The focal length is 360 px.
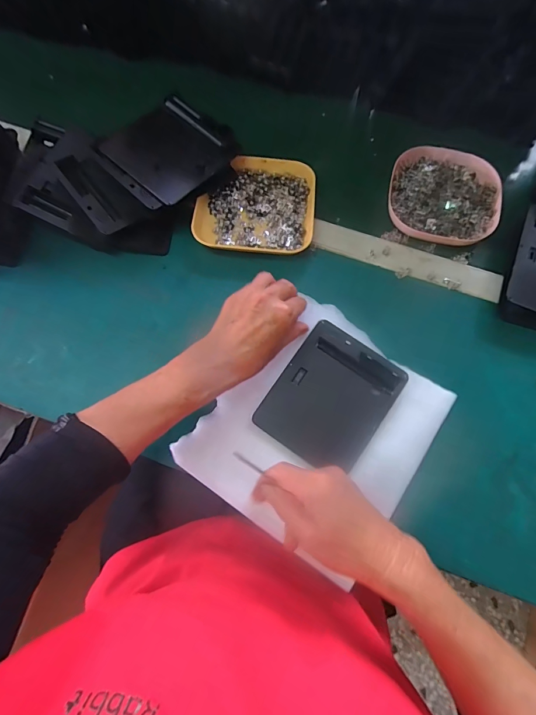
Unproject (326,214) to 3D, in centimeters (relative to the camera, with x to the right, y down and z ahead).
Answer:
(7.6, -18.6, 46.6)

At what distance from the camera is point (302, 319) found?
1.305ft

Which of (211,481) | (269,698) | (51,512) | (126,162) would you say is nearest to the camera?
(269,698)

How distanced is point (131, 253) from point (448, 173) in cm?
40.6

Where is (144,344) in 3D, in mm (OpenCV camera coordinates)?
(-146, -16, 424)

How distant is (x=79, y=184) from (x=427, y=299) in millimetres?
427

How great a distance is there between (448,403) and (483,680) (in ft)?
0.74

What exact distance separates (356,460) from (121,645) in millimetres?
241

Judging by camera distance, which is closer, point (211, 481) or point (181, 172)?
point (211, 481)

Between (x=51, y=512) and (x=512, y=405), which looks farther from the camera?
(x=512, y=405)

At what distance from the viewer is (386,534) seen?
26.9cm

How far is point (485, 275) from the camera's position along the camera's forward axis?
431 mm

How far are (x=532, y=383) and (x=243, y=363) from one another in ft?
1.07

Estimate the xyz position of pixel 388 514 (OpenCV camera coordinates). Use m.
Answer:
(0.117, 0.153, 0.348)

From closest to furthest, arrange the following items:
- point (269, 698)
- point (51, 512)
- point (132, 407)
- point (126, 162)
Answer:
point (269, 698) → point (51, 512) → point (132, 407) → point (126, 162)

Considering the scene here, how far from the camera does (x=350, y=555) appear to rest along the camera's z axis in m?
0.26

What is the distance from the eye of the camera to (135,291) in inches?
17.03

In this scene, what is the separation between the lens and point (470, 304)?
424 millimetres

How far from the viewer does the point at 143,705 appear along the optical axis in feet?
0.67

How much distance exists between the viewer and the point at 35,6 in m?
0.50

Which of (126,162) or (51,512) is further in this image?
(126,162)

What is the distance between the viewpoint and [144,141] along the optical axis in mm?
424
